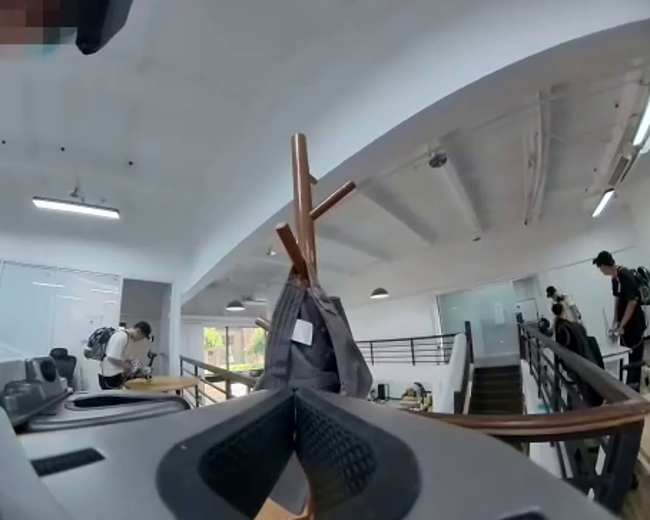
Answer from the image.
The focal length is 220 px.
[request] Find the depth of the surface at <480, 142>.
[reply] 239 centimetres
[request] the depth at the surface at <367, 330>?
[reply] 616 centimetres
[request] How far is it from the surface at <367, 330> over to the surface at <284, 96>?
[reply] 587 centimetres
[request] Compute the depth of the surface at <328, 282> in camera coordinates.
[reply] 646 centimetres
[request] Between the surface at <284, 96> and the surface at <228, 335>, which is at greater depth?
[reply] the surface at <228, 335>
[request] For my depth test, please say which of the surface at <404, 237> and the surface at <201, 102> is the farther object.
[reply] the surface at <404, 237>
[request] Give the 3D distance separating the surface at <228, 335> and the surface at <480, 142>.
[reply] 662 centimetres
